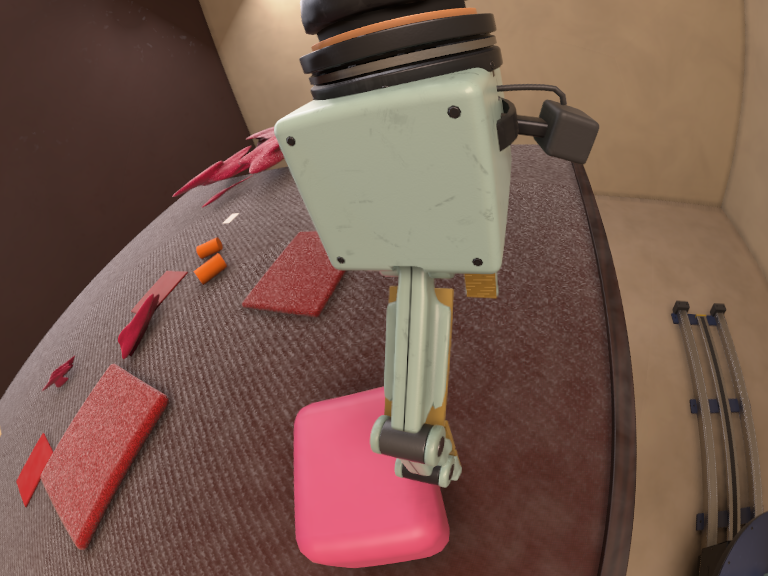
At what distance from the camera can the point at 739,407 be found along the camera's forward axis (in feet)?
2.425

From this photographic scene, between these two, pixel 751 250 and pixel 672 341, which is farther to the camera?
pixel 751 250

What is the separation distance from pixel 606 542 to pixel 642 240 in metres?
1.895

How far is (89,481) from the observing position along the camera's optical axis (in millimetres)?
377

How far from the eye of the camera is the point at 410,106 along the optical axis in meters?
0.095

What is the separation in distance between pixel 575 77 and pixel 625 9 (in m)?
0.561

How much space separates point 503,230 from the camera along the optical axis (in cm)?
13.6

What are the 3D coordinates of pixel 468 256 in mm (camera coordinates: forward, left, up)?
(129, -33, 12)

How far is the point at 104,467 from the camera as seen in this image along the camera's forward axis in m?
0.398

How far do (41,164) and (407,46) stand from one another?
2180mm

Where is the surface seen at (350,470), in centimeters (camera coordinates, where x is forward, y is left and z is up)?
(26.2, 2.9, -15.6)

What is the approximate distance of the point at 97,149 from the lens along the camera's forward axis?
4.587 feet

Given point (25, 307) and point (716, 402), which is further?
point (25, 307)

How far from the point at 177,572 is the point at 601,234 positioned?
34.99 inches

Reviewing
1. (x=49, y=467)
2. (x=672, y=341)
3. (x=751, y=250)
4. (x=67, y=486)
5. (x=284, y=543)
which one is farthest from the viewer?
(x=751, y=250)

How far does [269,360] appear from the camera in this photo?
0.547m

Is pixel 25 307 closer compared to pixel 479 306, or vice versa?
pixel 479 306

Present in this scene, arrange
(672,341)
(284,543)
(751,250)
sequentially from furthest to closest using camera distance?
(751,250), (672,341), (284,543)

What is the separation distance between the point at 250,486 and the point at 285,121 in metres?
0.446

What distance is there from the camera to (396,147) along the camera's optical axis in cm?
10.7

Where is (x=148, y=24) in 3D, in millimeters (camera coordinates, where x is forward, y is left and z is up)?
(1438, 1615, 1807)

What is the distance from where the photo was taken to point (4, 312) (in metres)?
0.960
